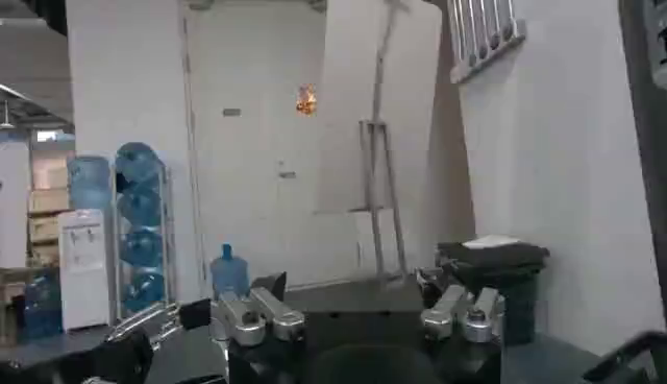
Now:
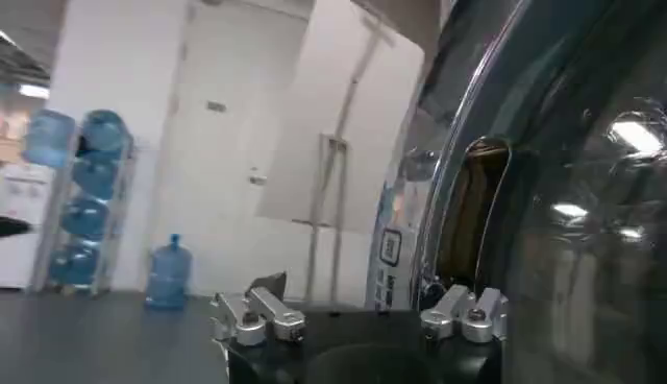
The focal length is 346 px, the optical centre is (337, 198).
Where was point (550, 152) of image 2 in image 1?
out of view
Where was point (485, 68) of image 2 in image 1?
out of view
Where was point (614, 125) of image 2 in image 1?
out of view
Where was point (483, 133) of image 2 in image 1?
out of view
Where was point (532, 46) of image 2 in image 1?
out of view
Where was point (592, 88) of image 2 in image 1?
out of view
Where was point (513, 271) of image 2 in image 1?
out of view
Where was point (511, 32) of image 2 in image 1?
out of view
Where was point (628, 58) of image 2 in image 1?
out of view
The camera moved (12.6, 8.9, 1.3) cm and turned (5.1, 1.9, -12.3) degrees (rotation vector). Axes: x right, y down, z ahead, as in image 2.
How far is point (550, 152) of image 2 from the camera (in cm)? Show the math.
Match in image 1: out of view, so can't triangulate
Depth: about 21.1 cm
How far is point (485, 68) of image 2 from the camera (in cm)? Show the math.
Match in image 1: out of view, so can't triangulate
Depth: about 18.7 cm
